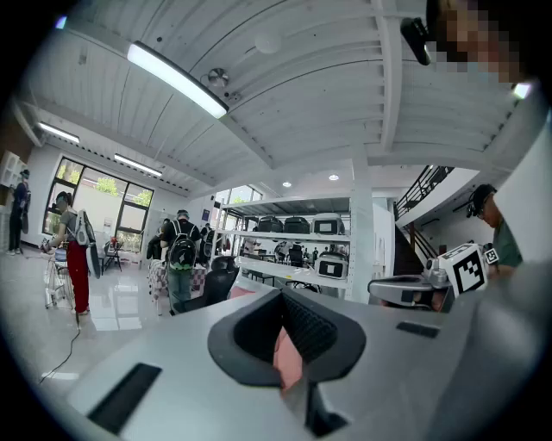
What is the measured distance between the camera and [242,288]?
44.56 inches

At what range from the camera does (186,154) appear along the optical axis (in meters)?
2.21

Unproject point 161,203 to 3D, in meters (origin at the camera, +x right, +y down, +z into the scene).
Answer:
(-3.624, -0.564, 3.320)

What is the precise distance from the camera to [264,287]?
1.90 m

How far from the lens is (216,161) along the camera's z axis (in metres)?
2.47

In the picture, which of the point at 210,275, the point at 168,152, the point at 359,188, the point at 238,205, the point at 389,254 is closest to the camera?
the point at 210,275

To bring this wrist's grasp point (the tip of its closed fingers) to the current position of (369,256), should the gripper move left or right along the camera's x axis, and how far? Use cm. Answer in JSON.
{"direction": "right", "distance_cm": 102.0}

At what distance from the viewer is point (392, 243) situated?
7.886ft

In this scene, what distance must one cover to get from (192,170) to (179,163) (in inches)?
14.10

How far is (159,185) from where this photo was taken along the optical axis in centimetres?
321.7

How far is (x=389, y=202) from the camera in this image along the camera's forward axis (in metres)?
4.92

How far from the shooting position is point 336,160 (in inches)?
68.51

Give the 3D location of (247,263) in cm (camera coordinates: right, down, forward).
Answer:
(-38.5, 54.3, 163.2)

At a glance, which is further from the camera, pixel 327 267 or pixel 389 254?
pixel 389 254

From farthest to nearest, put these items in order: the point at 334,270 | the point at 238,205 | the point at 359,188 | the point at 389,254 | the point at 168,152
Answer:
the point at 389,254
the point at 168,152
the point at 238,205
the point at 359,188
the point at 334,270

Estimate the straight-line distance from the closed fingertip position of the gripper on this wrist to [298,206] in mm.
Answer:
1602

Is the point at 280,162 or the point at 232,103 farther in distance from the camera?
the point at 280,162

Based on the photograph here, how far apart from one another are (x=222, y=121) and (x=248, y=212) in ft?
4.87

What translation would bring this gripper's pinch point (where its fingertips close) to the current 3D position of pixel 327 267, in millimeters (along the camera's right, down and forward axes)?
(495, 405, 1103)

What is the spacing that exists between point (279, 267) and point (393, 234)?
2.81 m

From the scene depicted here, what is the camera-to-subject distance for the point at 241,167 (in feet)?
8.75

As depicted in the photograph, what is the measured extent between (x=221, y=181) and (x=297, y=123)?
2419 mm

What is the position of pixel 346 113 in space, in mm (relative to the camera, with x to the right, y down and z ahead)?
(821, -1284, 1171)

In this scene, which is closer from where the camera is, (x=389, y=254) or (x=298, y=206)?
(x=298, y=206)

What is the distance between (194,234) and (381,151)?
9.261ft

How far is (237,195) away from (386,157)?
560.4 cm

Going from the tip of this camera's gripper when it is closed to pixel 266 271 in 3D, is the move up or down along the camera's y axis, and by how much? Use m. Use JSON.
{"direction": "down", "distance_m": 0.499}
